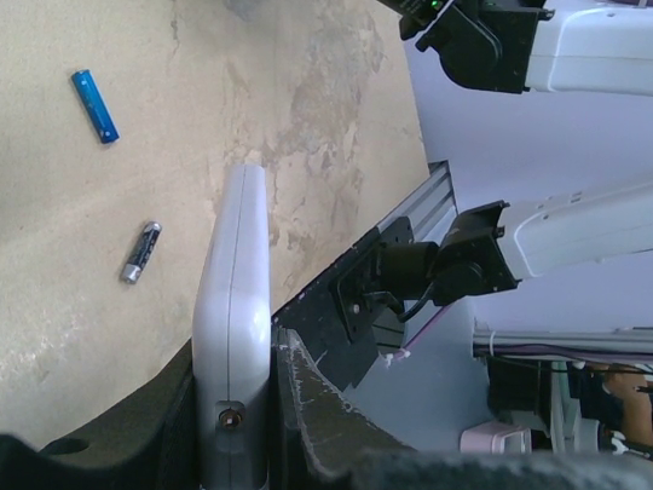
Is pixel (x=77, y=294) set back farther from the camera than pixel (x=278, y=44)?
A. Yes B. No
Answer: B
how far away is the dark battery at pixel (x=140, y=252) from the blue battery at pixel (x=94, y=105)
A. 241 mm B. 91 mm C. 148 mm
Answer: B
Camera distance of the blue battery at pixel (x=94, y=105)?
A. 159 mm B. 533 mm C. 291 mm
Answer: C
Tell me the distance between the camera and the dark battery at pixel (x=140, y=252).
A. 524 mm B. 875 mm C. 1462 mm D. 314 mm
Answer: D
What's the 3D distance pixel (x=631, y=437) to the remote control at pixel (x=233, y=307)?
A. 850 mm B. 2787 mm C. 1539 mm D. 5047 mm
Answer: C
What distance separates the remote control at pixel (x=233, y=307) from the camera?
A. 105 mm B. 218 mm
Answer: A
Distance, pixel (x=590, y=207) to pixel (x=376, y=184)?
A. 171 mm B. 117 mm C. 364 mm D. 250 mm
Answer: D
